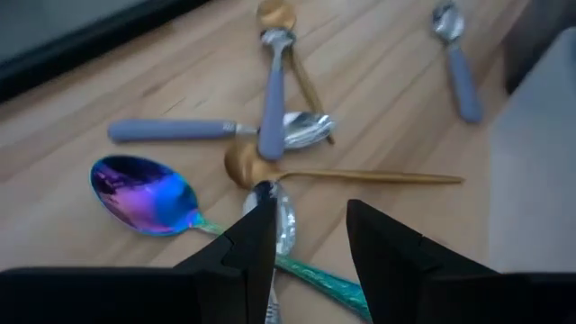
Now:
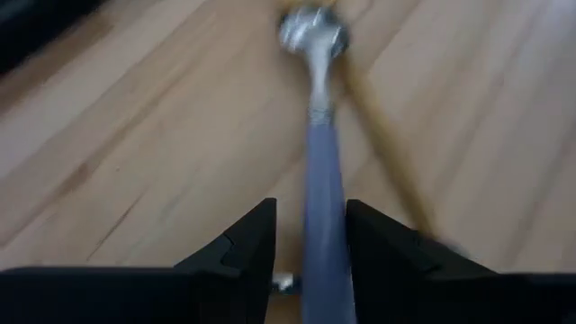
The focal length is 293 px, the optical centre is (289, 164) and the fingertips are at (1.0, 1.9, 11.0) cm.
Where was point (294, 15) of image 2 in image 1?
[269, 31]
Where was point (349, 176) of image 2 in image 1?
[288, 98]
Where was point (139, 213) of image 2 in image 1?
[184, 104]
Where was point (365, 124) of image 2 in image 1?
[299, 81]
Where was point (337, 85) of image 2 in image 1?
[288, 63]
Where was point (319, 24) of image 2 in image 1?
[282, 36]
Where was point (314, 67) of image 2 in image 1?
[275, 51]
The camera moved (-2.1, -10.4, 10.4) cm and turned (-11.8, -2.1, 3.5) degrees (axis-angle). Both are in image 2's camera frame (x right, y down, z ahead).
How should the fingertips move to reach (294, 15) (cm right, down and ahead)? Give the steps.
Same point in image 1: (269, 31)
Lens distortion: small
Corrected for the turn = (269, 31) rotated by (11.8, 2.1, -3.5) degrees = (267, -49)
Disparity in y = -49 - 15 = -64 px
Pixels from centre = -49 - 164 = -213 px
Depth = (focal length * move down - pixels from centre * move ahead) / disparity = (293 * (-10.4) - (-213) * 10.4) / (-64) = (-3047.2 - (-2215.2)) / (-64) = -832 / (-64) = 13.0 cm
Right of the camera = (x - centre x) * depth / focal length = (294 - 289) * 13.0 / 293 = 0.2 cm
Down from the camera = (y - centre y) * depth / focal length = (15 - 164) * 13.0 / 293 = -6.6 cm
Offset = (right, down, depth) - fingertips = (0.2, -6.6, 13.0) - (1.0, 1.9, 11.0) = (-0.8, -8.5, 2.0) cm
Would the fingertips close on that exact spot? no
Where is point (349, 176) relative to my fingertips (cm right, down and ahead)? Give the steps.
Same point in image 1: (288, 98)
Lens distortion: small
Corrected for the turn = (288, 98) rotated by (11.8, 2.1, -3.5) degrees = (293, 30)
Disparity in y = 30 - 176 = -146 px
Pixels from centre = 30 - 164 = -134 px
Depth = (focal length * move down - pixels from centre * move ahead) / disparity = (293 * (-10.4) - (-134) * 10.4) / (-146) = (-3047.2 - (-1393.6)) / (-146) = -1653.6 / (-146) = 11.3 cm
Right of the camera = (x - centre x) * depth / focal length = (349 - 289) * 11.3 / 293 = 2.3 cm
Down from the camera = (y - centre y) * depth / focal length = (176 - 164) * 11.3 / 293 = 0.5 cm
Offset = (right, down, depth) - fingertips = (2.3, 0.5, 11.3) - (1.0, 1.9, 11.0) = (1.3, -1.4, 0.3) cm
Would the fingertips close on that exact spot? maybe
